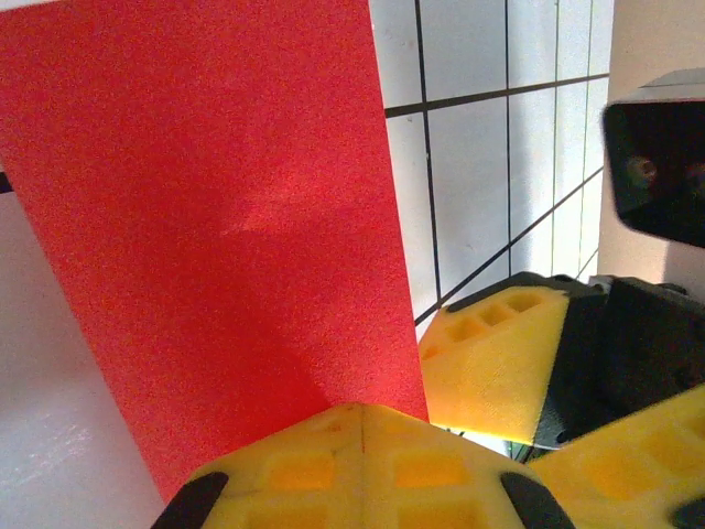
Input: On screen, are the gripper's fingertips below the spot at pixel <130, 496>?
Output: no
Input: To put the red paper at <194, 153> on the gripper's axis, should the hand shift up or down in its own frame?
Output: up
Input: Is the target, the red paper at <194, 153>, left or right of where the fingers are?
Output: left
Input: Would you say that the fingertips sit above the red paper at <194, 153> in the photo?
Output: no
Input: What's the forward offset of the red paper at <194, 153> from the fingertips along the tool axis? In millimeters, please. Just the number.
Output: 16
